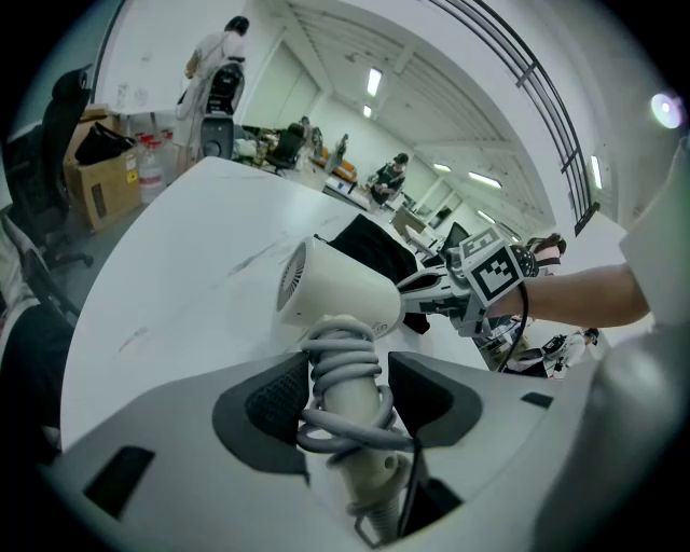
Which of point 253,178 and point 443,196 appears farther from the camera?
point 443,196

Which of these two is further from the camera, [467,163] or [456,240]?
[467,163]

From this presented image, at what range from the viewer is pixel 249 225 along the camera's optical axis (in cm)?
22.9

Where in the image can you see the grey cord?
(343, 371)

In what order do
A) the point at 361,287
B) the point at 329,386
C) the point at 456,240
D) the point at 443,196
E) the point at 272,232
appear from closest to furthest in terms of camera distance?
1. the point at 329,386
2. the point at 361,287
3. the point at 272,232
4. the point at 456,240
5. the point at 443,196

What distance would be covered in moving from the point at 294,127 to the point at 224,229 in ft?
11.68

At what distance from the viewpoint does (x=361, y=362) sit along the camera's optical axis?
0.08 m

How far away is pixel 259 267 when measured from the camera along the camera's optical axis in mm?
193

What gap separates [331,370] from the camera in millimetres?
80

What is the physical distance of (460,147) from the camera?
8.718ft

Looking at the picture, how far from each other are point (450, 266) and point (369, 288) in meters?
0.18

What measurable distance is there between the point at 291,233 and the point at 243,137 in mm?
3340

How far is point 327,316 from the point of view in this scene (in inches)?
4.12

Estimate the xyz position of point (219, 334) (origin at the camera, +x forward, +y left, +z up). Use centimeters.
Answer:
(12.0, 11.7, -5.7)

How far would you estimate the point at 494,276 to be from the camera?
151mm

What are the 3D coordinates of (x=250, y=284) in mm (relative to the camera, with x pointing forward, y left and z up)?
(172, 113, -14)

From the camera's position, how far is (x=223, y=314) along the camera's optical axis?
13.4cm

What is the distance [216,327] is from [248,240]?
0.13 meters
